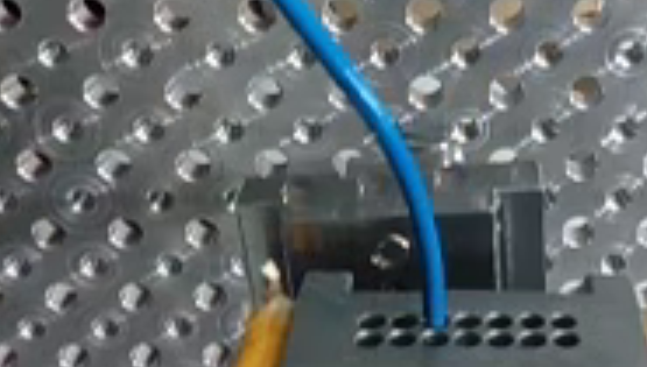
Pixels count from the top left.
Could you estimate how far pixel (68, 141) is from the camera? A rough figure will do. 28 centimeters
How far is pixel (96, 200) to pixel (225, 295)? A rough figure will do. 4 centimeters
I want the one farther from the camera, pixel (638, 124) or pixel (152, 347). pixel (152, 347)
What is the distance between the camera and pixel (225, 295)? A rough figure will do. 30 centimeters
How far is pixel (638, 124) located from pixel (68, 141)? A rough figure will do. 15 centimeters
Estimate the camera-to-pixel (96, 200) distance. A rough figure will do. 29 centimeters
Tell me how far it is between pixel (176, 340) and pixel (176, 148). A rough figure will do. 6 centimeters
